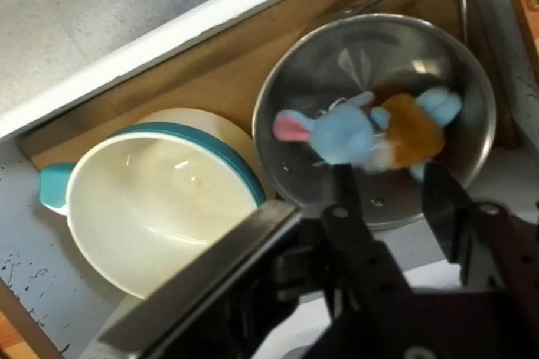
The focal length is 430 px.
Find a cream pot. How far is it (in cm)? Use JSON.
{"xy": [159, 193], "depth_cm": 32.4}
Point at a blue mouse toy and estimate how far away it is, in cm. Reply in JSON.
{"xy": [341, 137], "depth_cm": 26.5}
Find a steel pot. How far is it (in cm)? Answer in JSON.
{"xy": [316, 72], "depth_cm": 25.9}
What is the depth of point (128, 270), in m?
0.293
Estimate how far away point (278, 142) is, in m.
0.262
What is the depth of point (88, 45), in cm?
79.1
